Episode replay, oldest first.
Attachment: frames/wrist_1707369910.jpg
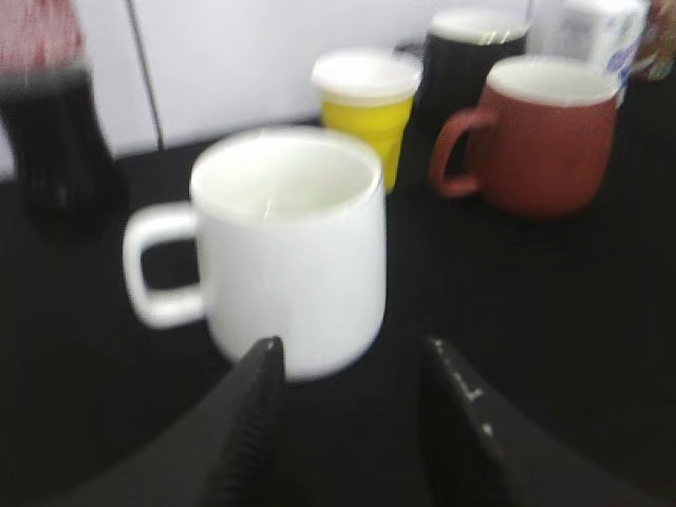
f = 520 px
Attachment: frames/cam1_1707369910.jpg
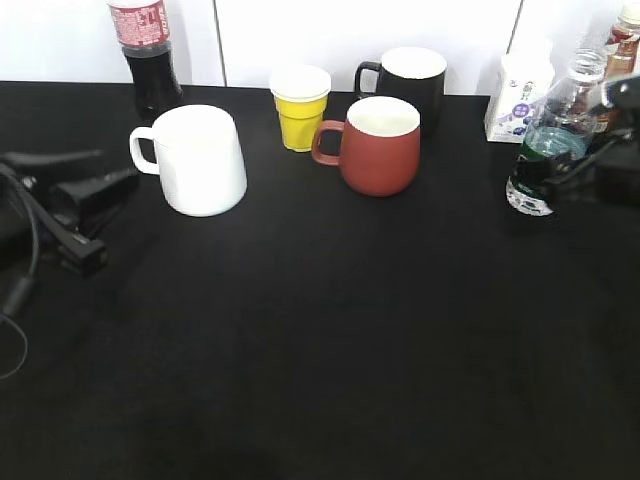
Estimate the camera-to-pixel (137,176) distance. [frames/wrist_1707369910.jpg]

0.386 meters

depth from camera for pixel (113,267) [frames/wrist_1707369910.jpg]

0.294 meters

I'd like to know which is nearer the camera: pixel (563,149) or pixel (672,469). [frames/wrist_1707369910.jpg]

pixel (672,469)

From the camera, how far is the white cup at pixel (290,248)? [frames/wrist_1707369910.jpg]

0.203 meters

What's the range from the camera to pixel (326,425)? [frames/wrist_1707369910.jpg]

0.209 meters

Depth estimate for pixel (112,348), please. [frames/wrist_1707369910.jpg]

0.243 meters

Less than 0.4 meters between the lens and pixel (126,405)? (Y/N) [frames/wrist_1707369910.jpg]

Y

